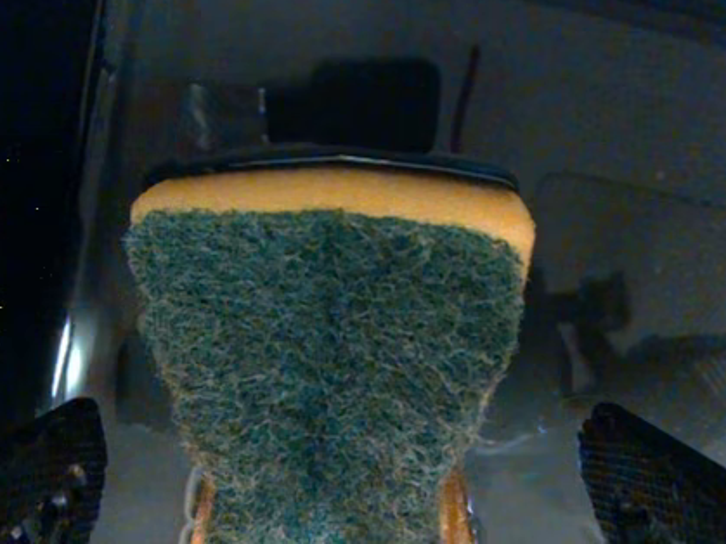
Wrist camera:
- The green-topped sponge seen at (331, 336) is the target. How far do I shift sideways and vertically to align in cm? Answer in JSON. Use signs: + is right and down.
- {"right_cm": 0.0, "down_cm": -2.5}
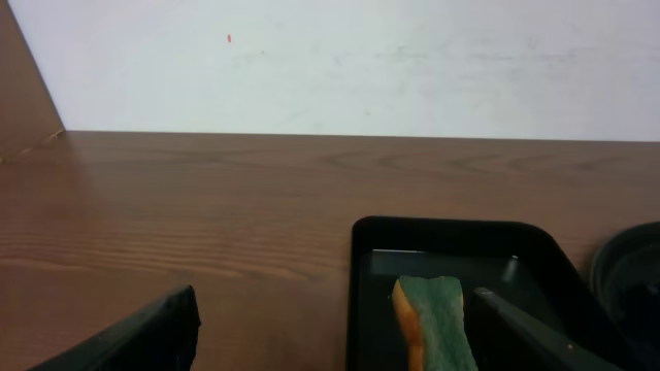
- The sponge seen at (433, 325) is the target. How far do I shift sideways and vertically to align in cm? Answer in JSON. Count right and down as positive.
- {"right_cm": 7.6, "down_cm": 12.9}
